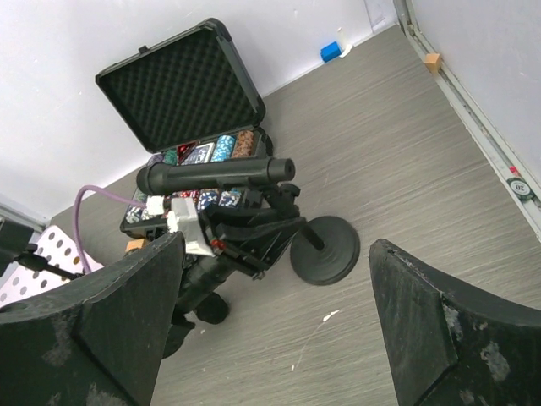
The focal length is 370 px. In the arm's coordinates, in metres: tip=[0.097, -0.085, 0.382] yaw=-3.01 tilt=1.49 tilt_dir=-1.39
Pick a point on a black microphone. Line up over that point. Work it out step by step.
Black microphone: pixel (161, 179)
Spot straight below the gripper: (438, 377)
Error right in the image: about -0.242 m
Error up in the image: about 0.211 m
Image right, in the arm's axes = (cos(yaw), sin(yaw)) = (cos(-3.01), sin(-3.01)) = (-0.991, -0.131)
Image up, in the arm's axes = (-sin(yaw), cos(yaw)) = (0.131, -0.991)
Move = error right * image right + error up * image up = -0.242 * (-0.991, -0.131) + 0.211 * (0.131, -0.991) = (0.267, -0.177) m
Target = tip + move = (0.097, -0.085) + (0.267, -0.177) = (0.364, -0.262) m
Distance to move = sqrt(0.267^2 + (-0.177)^2) = 0.320 m
Lined up before moving (within 0.02 m)? 0.320 >= 0.02, so no
